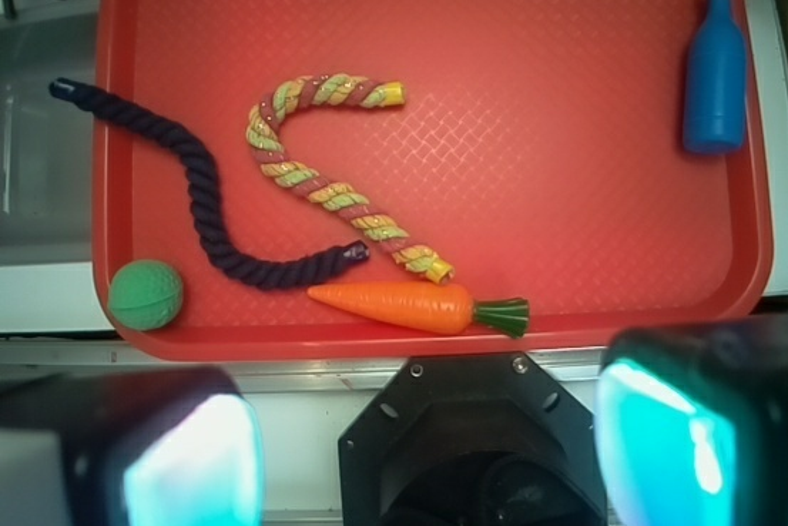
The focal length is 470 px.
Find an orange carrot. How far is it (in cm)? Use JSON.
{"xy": [408, 305], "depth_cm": 27.5}
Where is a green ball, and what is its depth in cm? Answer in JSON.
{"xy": [144, 295], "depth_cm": 26.7}
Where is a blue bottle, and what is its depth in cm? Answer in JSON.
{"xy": [716, 74], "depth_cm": 28.1}
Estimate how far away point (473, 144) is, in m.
0.305
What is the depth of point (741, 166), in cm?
29.4
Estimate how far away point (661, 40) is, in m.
0.309
